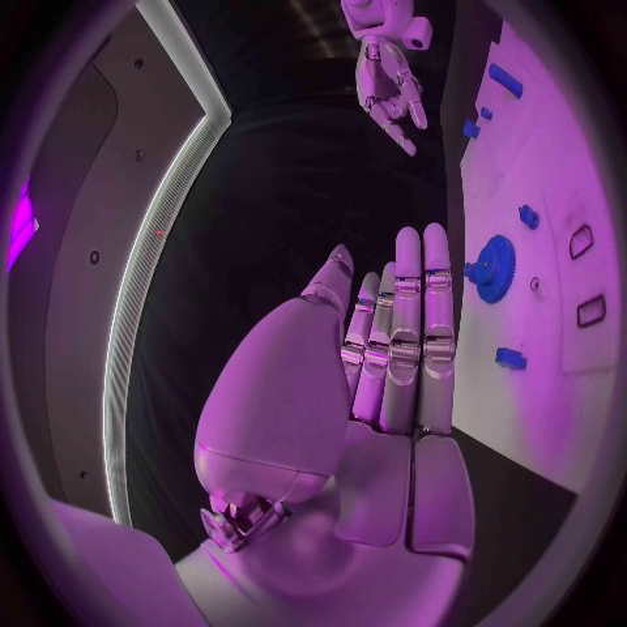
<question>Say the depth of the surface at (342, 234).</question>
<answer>25.9 inches</answer>
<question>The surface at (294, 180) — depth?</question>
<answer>29.6 inches</answer>
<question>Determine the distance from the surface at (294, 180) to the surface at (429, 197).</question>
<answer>23.9 inches</answer>
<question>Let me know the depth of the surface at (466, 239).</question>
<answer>8.4 inches</answer>
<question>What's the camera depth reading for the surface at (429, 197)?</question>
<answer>23.7 inches</answer>
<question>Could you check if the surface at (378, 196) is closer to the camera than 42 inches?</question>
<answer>Yes</answer>
